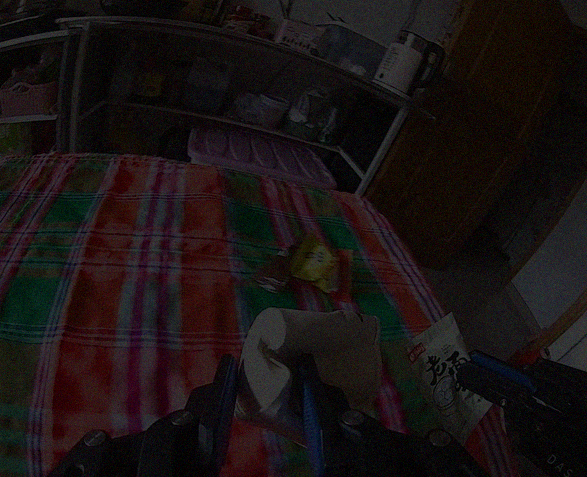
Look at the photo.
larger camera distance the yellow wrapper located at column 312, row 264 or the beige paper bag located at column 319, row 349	the yellow wrapper
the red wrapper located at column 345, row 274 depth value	0.269 m
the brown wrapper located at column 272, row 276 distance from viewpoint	0.238 m
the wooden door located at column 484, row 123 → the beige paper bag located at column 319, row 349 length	1.385 m
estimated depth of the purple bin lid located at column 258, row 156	0.986 m
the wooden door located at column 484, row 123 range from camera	1.025 m
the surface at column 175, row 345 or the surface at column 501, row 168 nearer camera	the surface at column 175, row 345
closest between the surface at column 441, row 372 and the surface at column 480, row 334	the surface at column 441, row 372
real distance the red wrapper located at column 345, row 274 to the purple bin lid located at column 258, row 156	0.805 m
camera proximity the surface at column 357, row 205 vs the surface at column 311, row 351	the surface at column 311, row 351
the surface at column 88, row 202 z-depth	0.228 m
